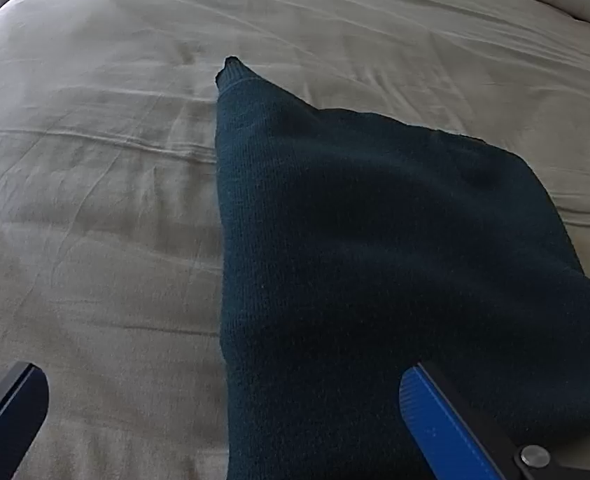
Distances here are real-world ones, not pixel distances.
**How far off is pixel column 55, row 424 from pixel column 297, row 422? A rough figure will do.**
11 cm

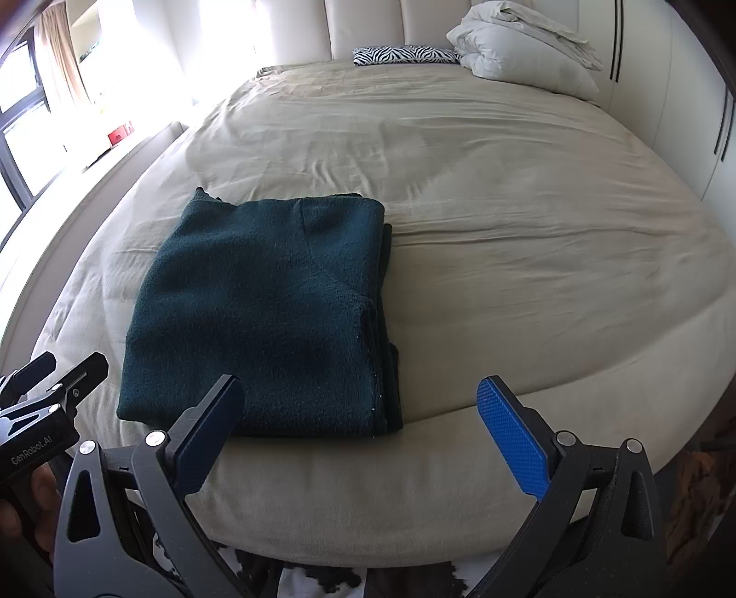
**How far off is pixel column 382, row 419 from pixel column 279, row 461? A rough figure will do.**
9 cm

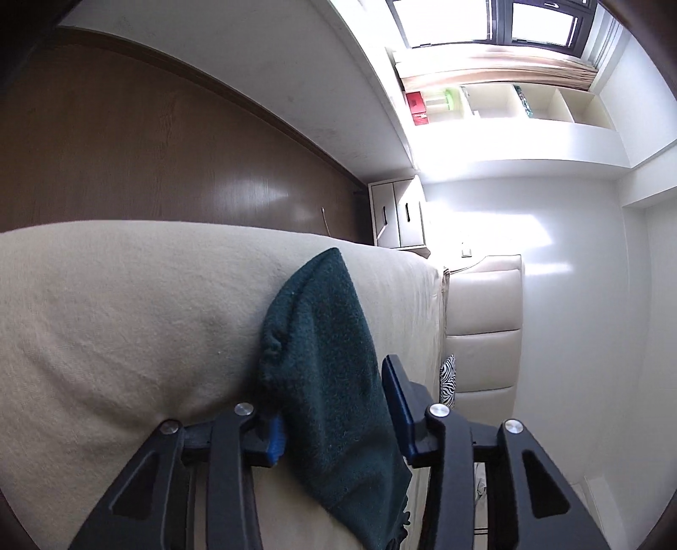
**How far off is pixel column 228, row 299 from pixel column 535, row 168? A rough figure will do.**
211 cm

